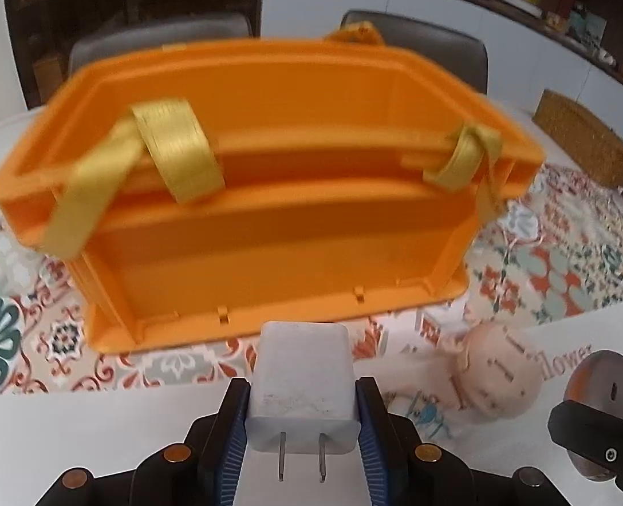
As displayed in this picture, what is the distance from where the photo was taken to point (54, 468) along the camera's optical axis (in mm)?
146

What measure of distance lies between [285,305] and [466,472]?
0.580 ft

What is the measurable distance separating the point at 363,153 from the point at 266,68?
0.568ft

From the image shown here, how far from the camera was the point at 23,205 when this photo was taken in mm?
109

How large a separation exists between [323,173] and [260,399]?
0.10 meters

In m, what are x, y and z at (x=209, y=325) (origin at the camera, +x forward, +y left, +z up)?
(0.216, 0.065, -0.046)

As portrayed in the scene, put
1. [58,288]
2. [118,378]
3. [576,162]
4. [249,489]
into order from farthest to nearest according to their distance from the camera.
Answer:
[576,162]
[58,288]
[118,378]
[249,489]

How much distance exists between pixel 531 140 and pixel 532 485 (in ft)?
0.65

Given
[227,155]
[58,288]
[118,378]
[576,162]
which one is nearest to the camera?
[227,155]

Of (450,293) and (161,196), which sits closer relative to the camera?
(161,196)

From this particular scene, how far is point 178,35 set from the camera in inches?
21.67

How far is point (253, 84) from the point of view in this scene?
0.27 m

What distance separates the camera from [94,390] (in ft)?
0.62

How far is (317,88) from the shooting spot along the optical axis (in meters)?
0.29

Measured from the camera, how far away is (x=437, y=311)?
0.27 meters

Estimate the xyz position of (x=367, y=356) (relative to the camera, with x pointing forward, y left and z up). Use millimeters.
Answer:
(232, -39, -71)

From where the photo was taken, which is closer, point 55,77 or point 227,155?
point 227,155

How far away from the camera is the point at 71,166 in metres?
0.11

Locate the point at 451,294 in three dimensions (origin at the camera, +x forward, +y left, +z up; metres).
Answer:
(0.257, -0.109, -0.030)

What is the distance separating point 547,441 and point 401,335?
0.487 ft

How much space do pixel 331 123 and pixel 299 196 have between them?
0.637 feet

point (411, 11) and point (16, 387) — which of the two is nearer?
point (16, 387)

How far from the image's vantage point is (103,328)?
198 mm
